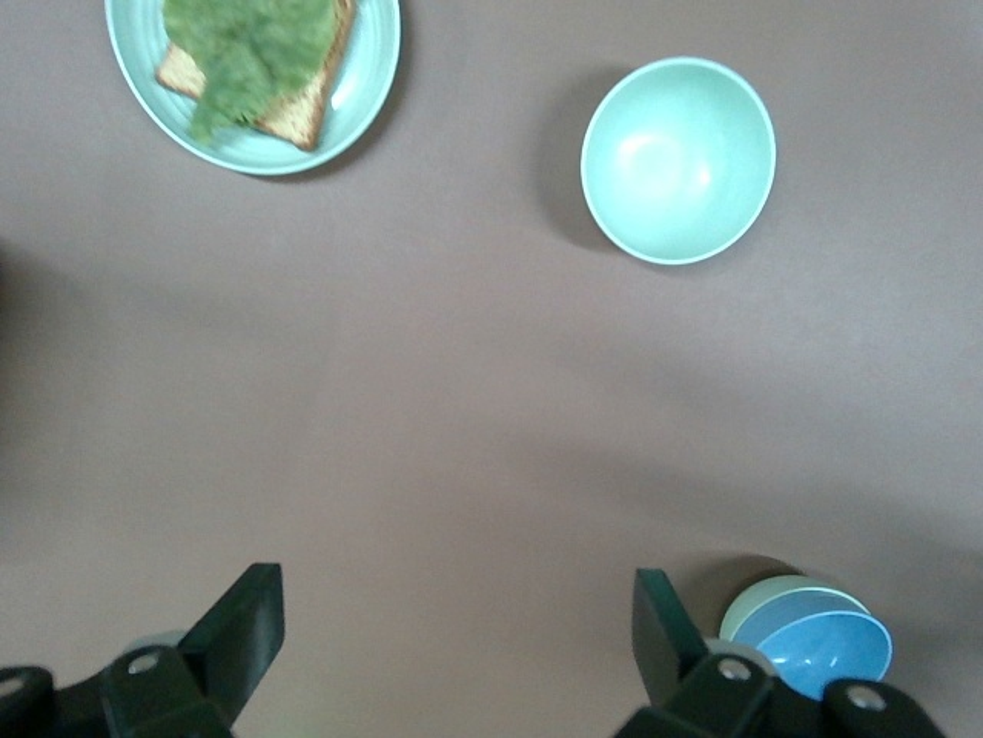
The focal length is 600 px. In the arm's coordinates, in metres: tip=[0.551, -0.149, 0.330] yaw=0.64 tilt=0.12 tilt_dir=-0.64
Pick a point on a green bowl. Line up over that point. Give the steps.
Green bowl: pixel (747, 605)
Going straight down, the gripper lands at: (470, 371)
Error right in the picture ≈ 0.230 m
Error up in the picture ≈ -0.201 m
Picture right, in the arm's axes = (cos(yaw), sin(yaw)) = (cos(0.64), sin(0.64)) = (0.802, 0.597)
Picture up, in the arm's axes = (-sin(yaw), cos(yaw)) = (-0.597, 0.802)
Move = error right × picture right + error up × picture up = 0.230 × (0.802, 0.597) + (-0.201) × (-0.597, 0.802) = (0.304, -0.024) m
Goal = tip + move = (0.551, -0.149) + (0.304, -0.024) = (0.855, -0.173) m
Distance to move = √(0.304² + (-0.024)²) = 0.305 m
Lined up to begin with (within 0.02 m)? 0.305 ≥ 0.02, so no
